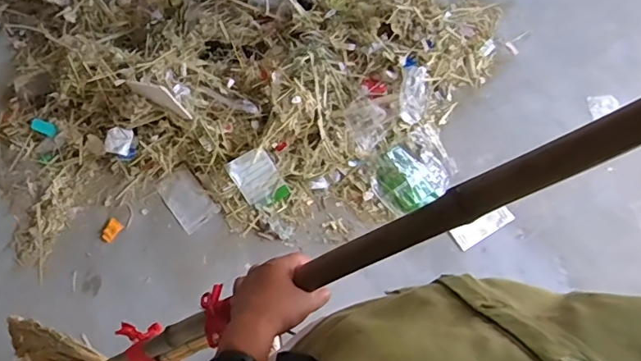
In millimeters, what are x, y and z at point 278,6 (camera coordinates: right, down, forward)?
(-131, -530, 1513)

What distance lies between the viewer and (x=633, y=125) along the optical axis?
0.379 m

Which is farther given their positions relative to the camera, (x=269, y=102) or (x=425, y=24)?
(x=425, y=24)

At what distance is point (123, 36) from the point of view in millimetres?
1397

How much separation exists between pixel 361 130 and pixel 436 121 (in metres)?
0.232

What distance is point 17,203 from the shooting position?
4.297 feet

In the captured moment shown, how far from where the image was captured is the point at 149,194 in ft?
4.400

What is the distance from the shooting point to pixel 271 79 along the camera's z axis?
1328 mm

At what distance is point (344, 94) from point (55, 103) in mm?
799

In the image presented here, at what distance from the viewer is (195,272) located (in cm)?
131.9

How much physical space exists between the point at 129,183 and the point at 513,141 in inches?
42.42

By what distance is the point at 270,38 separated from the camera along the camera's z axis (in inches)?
58.48

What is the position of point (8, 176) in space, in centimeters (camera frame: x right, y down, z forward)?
(-85.2, -1.0, 130.9)

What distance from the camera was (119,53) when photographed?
1316 millimetres

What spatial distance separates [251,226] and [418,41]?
713 millimetres

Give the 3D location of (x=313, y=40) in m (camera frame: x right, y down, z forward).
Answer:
(-0.024, -0.401, 1.440)

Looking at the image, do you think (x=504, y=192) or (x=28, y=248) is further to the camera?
(x=28, y=248)

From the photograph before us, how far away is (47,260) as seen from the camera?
4.131 ft

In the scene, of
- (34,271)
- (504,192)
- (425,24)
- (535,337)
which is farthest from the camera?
(425,24)

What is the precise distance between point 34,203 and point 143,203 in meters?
0.289

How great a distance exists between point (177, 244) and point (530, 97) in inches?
42.50

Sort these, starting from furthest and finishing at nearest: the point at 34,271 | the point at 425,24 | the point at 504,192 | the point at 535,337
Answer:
the point at 425,24 > the point at 34,271 > the point at 504,192 > the point at 535,337

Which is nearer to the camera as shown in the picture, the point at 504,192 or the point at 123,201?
the point at 504,192
